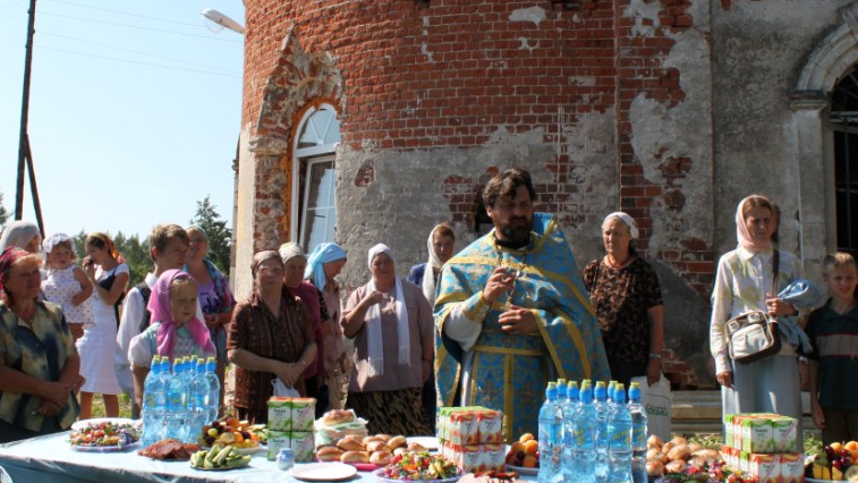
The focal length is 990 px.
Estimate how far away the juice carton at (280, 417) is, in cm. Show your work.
Edges: (279, 397), (279, 432)
True size ~ 13.8 cm
Apparent size = 432 - 397 = 35 px
Depth = focal length * true size / apparent size = 990 * 13.8 / 35 = 390.3 cm
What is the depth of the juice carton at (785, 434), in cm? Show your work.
Edges: (784, 415), (784, 453)
True size ~ 13.0 cm
Apparent size = 453 - 415 = 38 px
Depth = focal length * true size / apparent size = 990 * 13.0 / 38 = 338.7 cm
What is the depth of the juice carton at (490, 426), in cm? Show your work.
Edges: (489, 409), (489, 445)
True size ~ 13.1 cm
Apparent size = 445 - 409 = 36 px
Depth = focal length * true size / apparent size = 990 * 13.1 / 36 = 360.2 cm
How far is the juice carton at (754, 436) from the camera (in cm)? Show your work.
Edges: (729, 444), (773, 444)
True size ~ 14.9 cm
Apparent size = 773 - 729 = 44 px
Depth = focal length * true size / apparent size = 990 * 14.9 / 44 = 335.2 cm
